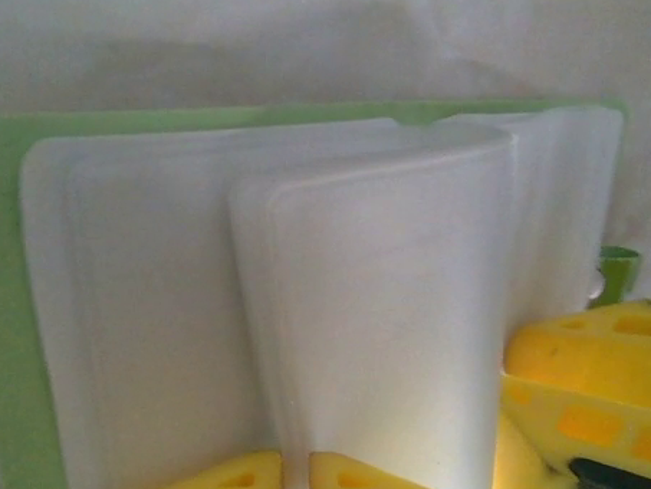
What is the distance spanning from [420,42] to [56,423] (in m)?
0.090

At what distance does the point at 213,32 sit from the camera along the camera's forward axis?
0.084 metres

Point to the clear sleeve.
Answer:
[374,314]

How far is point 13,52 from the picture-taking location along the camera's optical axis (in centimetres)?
6.9

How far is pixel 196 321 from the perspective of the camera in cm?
8.8

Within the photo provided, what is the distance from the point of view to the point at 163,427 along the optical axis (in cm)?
8.8

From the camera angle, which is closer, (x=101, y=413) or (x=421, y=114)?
(x=101, y=413)

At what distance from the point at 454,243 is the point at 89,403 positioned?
0.075m

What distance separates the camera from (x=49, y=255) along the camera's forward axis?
0.075 metres

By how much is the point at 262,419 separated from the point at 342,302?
2.5 cm

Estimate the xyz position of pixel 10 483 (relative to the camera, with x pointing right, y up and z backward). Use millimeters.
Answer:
(-47, -36, -80)

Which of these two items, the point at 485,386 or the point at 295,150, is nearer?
the point at 295,150

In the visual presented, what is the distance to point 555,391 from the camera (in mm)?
118

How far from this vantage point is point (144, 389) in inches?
3.35

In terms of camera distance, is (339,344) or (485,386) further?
(485,386)

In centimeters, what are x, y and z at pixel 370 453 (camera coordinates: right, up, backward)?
(0.9, -4.2, -11.3)

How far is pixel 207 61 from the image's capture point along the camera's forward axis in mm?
85

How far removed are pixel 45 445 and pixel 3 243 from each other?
3.1 centimetres
